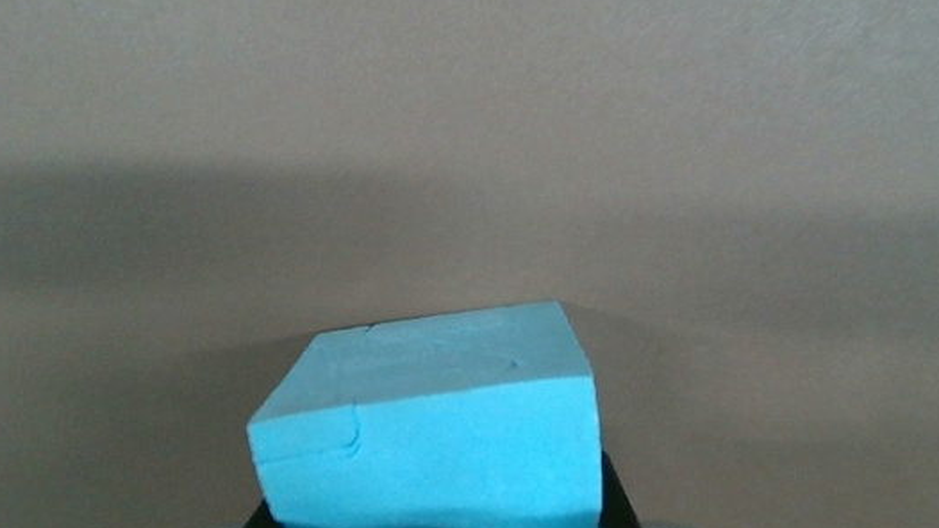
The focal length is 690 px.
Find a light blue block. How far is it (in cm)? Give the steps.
Position in the image: (429, 446)
Endpoints: (273, 512), (601, 469)
Size in the image = √((601 - 273)² + (512 - 469)²) = 331 px
Physical size ≈ 6.0 cm
Depth = focal length × physical size / size in the image = 690 × 6.0 / 331 = 12.5 cm
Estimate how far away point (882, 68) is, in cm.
16.4
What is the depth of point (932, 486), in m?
0.186
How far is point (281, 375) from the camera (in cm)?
18.3
